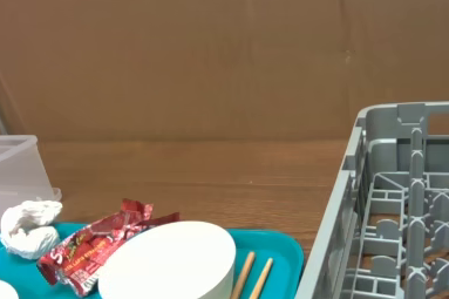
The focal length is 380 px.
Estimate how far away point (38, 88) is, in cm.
82.0
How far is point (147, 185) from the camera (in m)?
0.593
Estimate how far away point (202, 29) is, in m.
0.623
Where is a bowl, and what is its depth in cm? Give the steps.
Location: (165, 279)
Edge pixels: (99, 280), (232, 280)
Apparent size = 232 - 99 = 133 px
Real size ~ 11.4 cm
Depth = focal length * real size / apparent size = 380 * 11.4 / 133 = 32.6 cm
